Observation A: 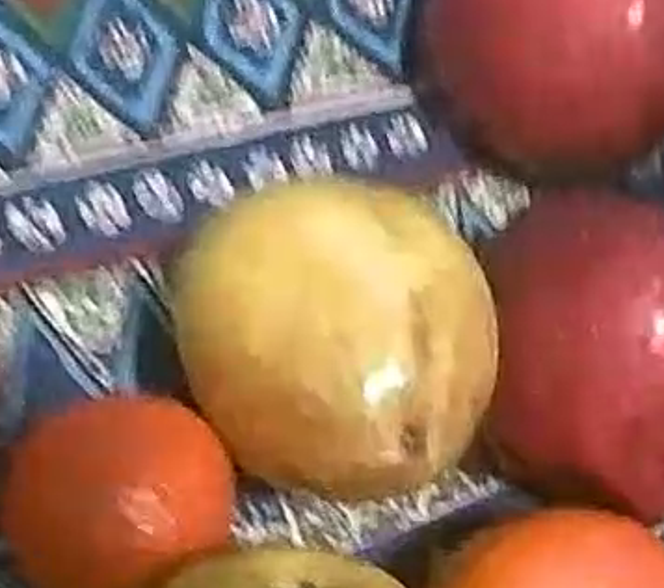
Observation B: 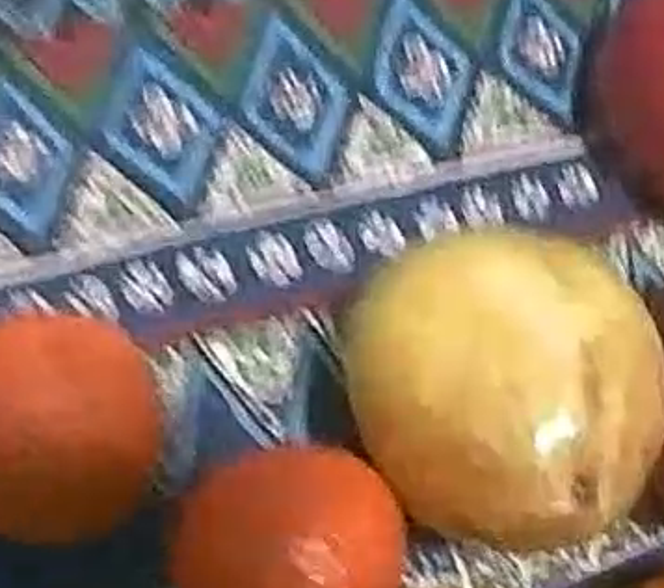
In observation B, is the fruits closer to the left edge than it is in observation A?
No
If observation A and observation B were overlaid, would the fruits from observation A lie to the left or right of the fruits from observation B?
Left
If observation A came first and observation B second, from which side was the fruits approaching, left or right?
Left
